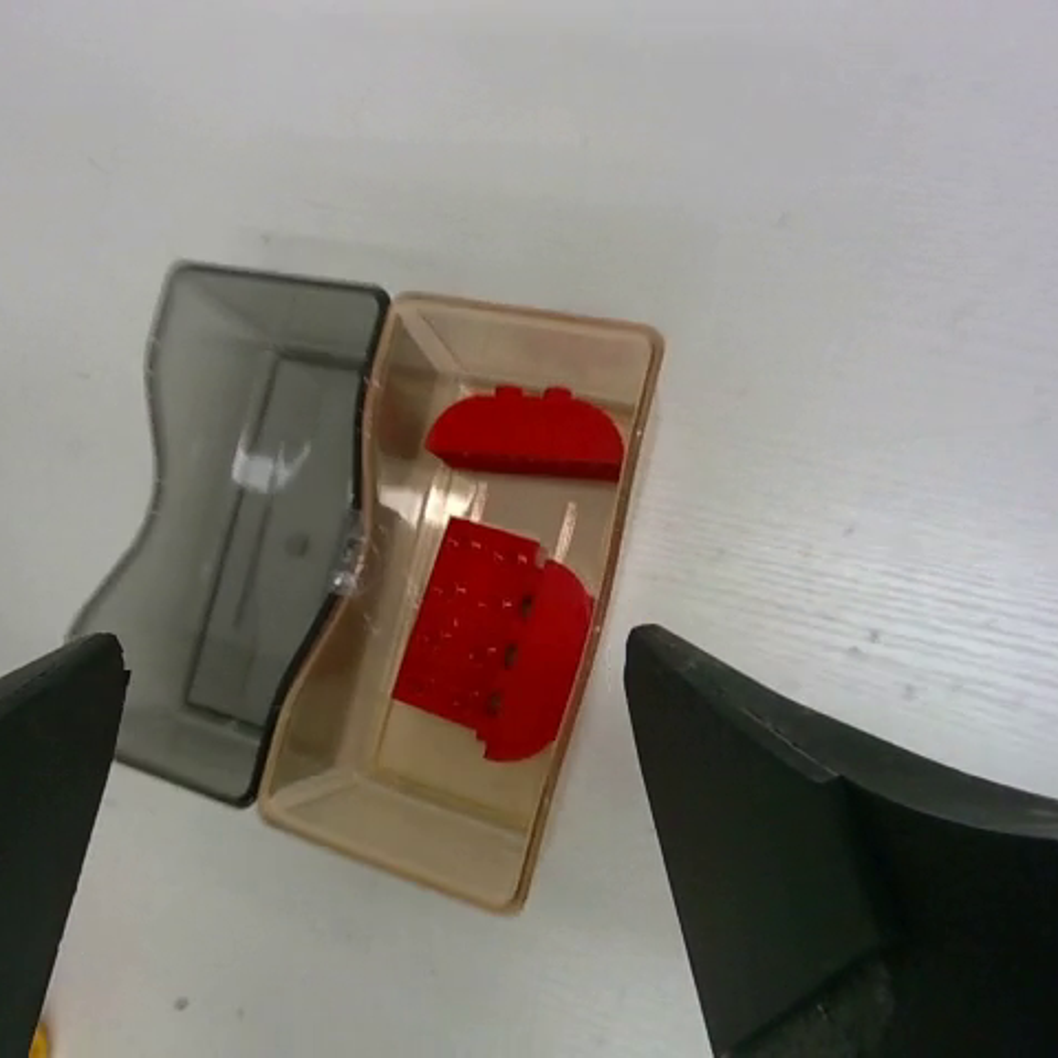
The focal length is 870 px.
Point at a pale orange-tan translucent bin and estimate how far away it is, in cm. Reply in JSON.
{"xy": [371, 776], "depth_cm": 30.4}
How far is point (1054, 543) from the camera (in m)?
0.248
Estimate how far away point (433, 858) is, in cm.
24.5
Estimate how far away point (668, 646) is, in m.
0.130
